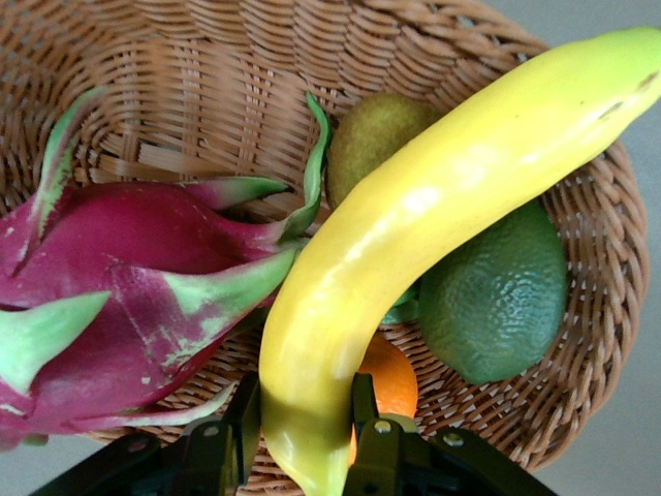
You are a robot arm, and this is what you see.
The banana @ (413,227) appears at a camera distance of 12.6 cm.
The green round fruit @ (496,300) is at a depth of 15.6 cm.
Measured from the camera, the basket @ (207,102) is 21.4 cm away.
